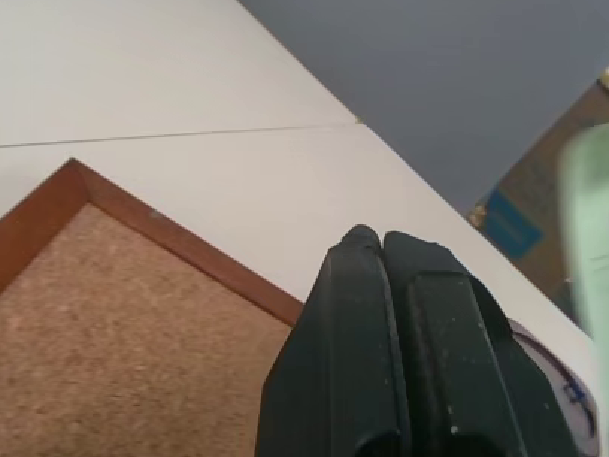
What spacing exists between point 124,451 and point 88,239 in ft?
0.285

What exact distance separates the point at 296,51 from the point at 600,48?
1.408ft

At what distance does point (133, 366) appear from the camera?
201mm

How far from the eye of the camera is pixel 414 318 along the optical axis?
0.222ft

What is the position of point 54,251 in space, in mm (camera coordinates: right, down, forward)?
(-90, 8, 216)

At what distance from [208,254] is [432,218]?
11.64 inches

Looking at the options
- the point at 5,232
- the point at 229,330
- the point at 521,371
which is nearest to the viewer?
the point at 521,371

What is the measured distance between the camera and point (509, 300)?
478mm

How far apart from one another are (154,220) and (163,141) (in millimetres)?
92

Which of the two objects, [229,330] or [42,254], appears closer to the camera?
[42,254]

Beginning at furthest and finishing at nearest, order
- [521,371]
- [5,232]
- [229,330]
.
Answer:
[229,330] > [5,232] > [521,371]

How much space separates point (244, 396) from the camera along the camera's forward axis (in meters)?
0.219

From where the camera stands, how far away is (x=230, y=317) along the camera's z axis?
0.806 ft

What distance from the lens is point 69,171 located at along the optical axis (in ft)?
0.812

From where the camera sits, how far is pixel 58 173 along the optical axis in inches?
9.55

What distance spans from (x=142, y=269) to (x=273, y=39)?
44.5cm

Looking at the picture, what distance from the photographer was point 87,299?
0.210m

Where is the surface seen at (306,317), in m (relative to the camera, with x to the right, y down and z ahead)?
(0.000, 0.011, 0.073)

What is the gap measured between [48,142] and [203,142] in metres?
0.108

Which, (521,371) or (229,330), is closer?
(521,371)

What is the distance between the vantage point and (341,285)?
0.224 feet

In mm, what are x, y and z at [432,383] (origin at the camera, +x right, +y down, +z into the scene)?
(13, 16, 61)
